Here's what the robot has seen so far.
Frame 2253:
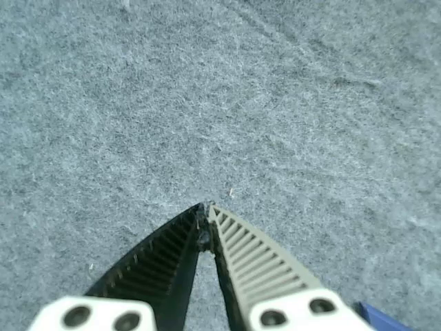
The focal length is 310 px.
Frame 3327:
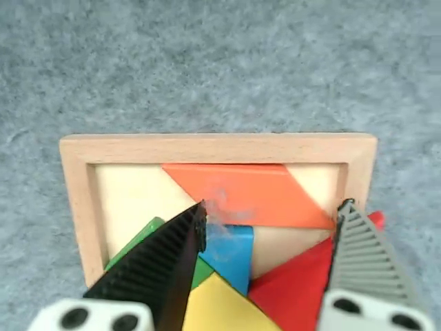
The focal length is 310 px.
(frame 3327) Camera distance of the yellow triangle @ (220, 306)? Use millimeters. about 143 millimeters
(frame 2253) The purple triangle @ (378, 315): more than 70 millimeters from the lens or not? yep
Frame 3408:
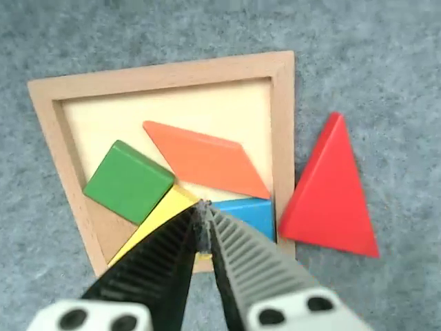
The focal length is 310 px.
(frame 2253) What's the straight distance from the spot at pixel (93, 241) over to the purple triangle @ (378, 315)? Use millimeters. about 150 millimeters
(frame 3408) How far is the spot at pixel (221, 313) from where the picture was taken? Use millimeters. about 212 millimeters
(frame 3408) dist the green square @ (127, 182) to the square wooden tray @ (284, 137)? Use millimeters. about 82 millimeters
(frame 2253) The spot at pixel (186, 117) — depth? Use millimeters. about 156 millimeters
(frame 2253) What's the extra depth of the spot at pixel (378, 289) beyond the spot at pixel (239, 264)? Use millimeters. about 70 millimeters
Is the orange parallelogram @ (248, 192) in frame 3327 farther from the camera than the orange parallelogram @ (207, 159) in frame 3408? nope
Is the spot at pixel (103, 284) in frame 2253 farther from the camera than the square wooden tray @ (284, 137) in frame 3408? nope
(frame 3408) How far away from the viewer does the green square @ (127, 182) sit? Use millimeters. about 161 millimeters
